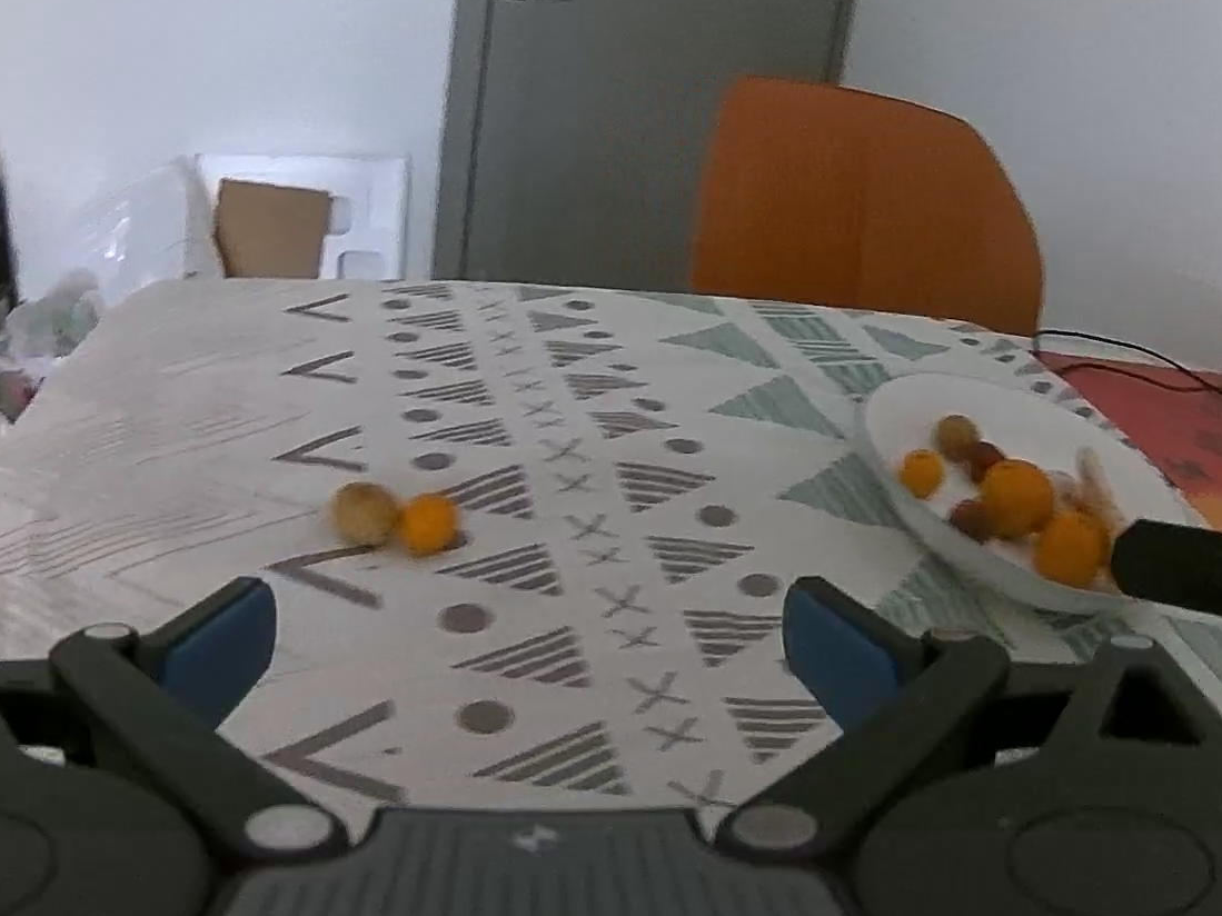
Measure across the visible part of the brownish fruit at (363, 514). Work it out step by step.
Physical size ≈ 2.9 cm
Edges: (329, 514), (399, 514)
Apparent size = 399 - 329 = 70 px
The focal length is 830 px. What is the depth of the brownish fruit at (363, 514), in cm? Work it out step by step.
Distance = focal length * physical size / apparent size = 830 * 2.9 / 70 = 34.4 cm
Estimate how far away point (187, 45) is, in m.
1.52
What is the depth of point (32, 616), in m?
0.26
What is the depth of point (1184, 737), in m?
0.06
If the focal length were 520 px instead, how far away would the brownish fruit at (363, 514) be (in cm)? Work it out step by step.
Distance = focal length * physical size / apparent size = 520 * 2.9 / 70 = 21.5 cm
